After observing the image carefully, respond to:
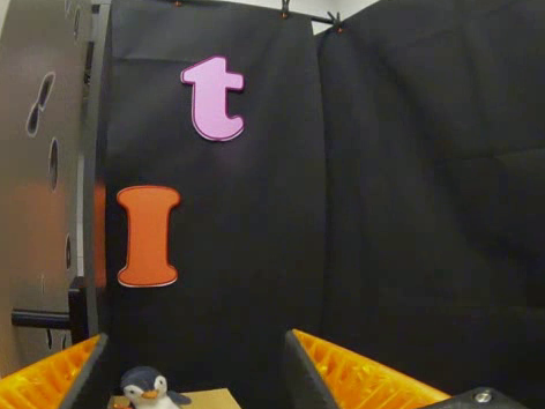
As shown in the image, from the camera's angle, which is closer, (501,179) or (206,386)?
(501,179)

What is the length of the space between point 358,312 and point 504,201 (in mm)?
542

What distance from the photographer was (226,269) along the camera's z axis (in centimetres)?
98.0

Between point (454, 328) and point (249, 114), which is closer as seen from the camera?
point (454, 328)

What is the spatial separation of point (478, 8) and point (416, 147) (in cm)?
43.0

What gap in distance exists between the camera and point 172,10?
0.925 m

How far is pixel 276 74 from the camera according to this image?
1033mm

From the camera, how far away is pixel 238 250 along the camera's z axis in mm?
991

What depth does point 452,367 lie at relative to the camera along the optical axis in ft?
2.422

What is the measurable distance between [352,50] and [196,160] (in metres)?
0.624

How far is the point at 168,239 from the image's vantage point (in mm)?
917

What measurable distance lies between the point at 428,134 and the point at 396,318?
52.6 cm

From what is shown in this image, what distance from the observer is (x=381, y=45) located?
3.154 ft

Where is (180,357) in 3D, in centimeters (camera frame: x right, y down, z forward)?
(-23.2, 48.5, 93.7)

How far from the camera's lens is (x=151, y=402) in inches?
26.19

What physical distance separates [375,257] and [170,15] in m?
0.958

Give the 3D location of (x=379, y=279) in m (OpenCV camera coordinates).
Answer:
(0.292, 0.229, 0.977)

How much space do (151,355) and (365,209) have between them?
0.736m

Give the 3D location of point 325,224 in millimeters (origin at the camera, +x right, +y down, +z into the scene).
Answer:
(154, 68, 1096)

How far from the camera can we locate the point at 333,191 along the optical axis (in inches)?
45.00

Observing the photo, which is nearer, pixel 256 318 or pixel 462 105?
pixel 462 105
